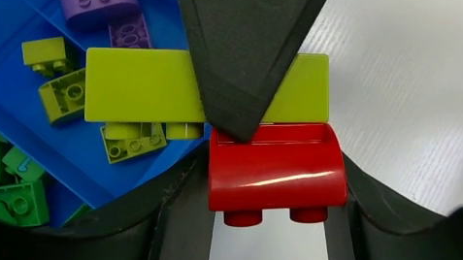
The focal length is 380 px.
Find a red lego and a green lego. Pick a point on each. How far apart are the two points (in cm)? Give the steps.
Red lego: pixel (289, 167), depth ≈ 9.7 cm
Green lego: pixel (61, 94), depth ≈ 31.4 cm
Offset across the image ≈ 18.9 cm
Depth offset = 31.4 - 9.7 = 21.7 cm
Straight-line distance = √(offset across the image² + depth offset²) = √(18.9² + 21.7²) = 28.8 cm
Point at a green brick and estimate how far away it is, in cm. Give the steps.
Pixel: (20, 165)
Opposite edges: (5, 155), (39, 179)
Apparent size = √((39 - 5)² + (179 - 155)²) = 42 px
Real size ≈ 3.2 cm
Distance from the camera = focal length · real size / apparent size = 380 · 3.2 / 42 = 29.0 cm
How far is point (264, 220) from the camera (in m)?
0.327
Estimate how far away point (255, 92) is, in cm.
9.2
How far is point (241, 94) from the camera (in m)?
0.092
